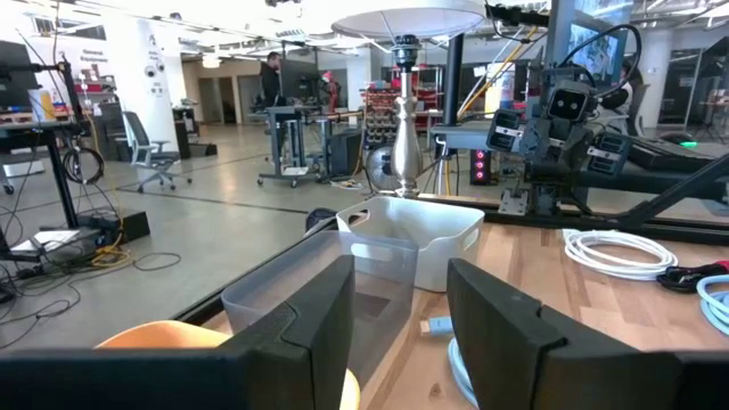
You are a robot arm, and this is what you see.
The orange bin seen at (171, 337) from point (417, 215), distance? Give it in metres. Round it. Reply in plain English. Just about 0.40 m.
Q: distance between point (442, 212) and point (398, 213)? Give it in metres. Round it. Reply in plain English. ~0.08 m
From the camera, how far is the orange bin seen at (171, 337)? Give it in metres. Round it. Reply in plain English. 0.29 m, roughly.
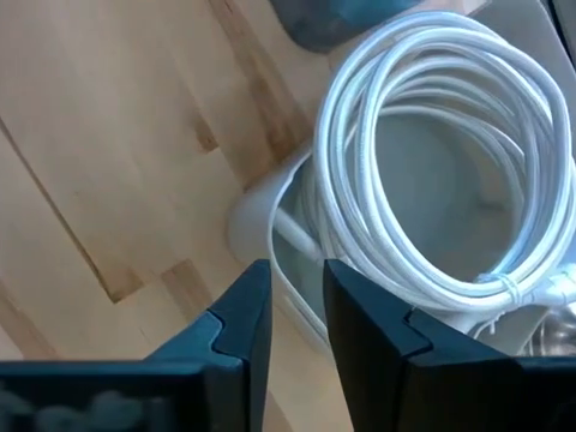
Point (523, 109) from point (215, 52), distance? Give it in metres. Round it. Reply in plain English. Just about 0.16 m.
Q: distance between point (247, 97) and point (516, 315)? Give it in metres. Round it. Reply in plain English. ~0.18 m
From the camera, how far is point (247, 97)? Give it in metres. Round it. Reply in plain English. 0.21 m, roughly.
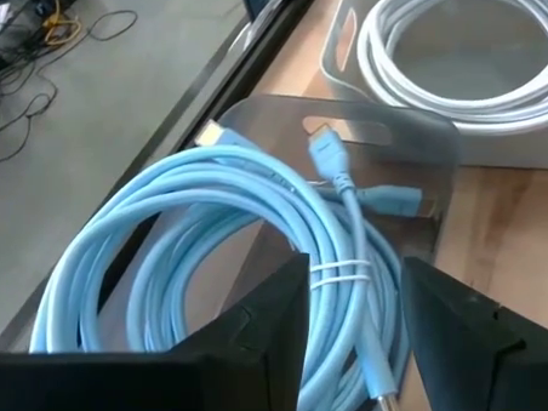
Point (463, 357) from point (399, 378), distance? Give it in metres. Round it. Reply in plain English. Just about 0.15 m.
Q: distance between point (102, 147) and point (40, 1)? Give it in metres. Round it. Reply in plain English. ~1.75 m
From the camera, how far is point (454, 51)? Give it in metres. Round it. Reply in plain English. 0.30 m, roughly.
